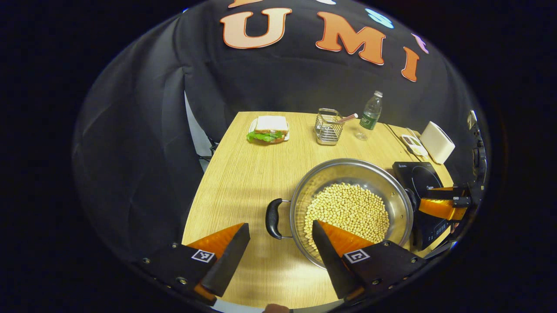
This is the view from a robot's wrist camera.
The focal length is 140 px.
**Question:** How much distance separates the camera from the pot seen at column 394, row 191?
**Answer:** 23.1cm

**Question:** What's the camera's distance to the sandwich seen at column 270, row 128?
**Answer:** 41.3cm

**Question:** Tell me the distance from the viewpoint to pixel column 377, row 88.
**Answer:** 46.7cm

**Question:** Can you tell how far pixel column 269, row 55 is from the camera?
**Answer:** 41.2cm

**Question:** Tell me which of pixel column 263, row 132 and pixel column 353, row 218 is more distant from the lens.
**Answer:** pixel column 263, row 132

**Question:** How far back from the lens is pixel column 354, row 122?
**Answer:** 55.7cm

